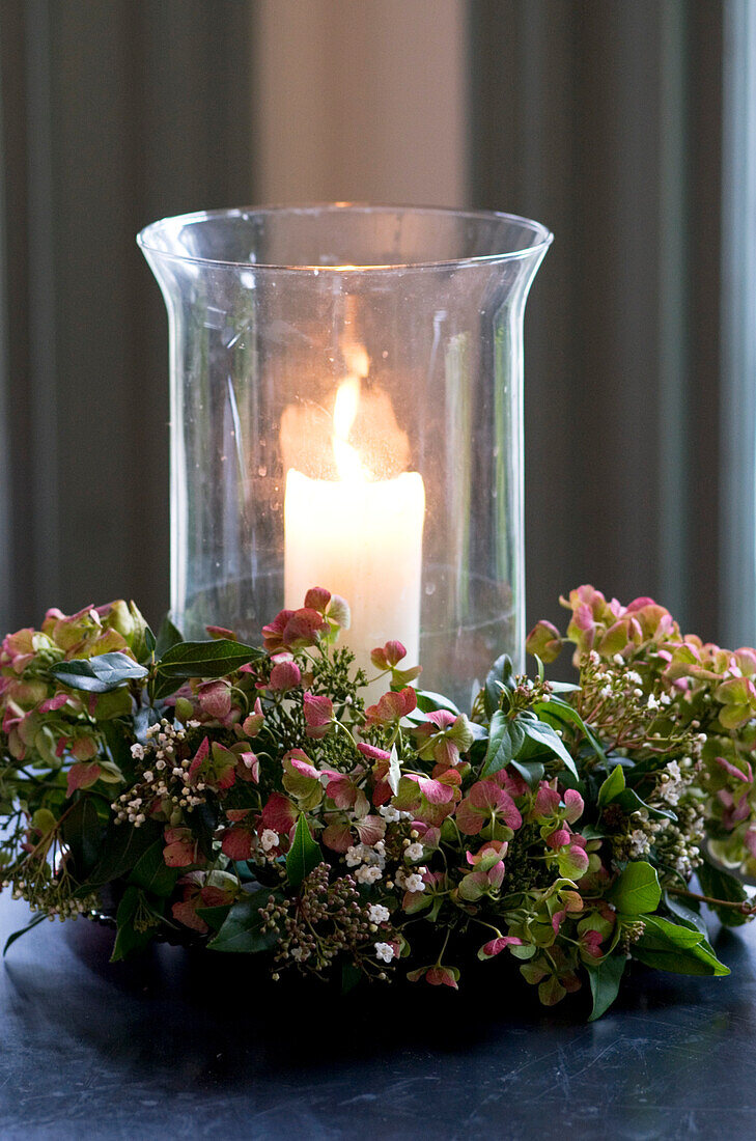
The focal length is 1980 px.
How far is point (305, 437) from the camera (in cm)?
95.8
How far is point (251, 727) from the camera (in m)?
0.849
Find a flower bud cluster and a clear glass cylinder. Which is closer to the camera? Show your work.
Flower bud cluster: at (324, 923), depth: about 86.4 cm
Clear glass cylinder: at (351, 423), depth: about 95.7 cm
Comparison: 86.4 < 95.7
Closer to the camera: flower bud cluster
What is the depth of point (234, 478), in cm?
96.9
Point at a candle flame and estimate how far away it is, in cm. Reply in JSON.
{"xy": [350, 415], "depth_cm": 95.7}
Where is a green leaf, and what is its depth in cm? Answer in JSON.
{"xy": [206, 659], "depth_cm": 87.6}
